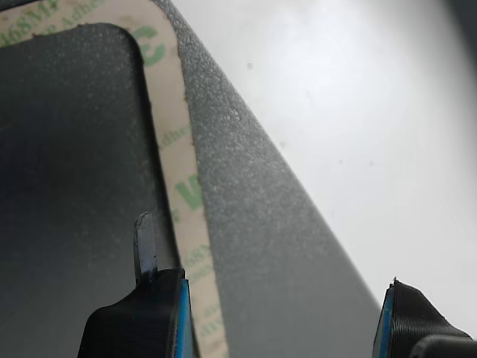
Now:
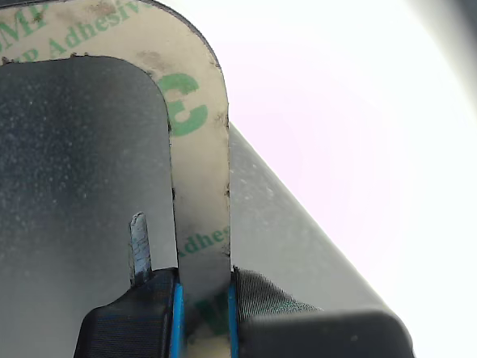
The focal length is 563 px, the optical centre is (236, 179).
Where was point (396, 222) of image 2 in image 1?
[387, 207]
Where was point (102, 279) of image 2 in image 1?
[95, 259]
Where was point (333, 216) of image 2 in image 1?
[329, 198]
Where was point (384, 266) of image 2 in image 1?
[373, 253]
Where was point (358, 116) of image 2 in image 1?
[360, 97]
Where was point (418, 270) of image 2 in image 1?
[403, 258]
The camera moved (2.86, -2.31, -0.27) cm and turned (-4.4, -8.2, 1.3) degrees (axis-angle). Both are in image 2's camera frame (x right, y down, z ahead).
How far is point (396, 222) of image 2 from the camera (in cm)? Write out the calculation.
In image 1: (387, 207)
Lens distortion: too large to triangulate
Depth ≈ 20.7 cm
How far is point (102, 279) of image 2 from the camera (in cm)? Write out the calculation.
In image 1: (95, 259)
Lens distortion: too large to triangulate
Depth ≈ 20.1 cm
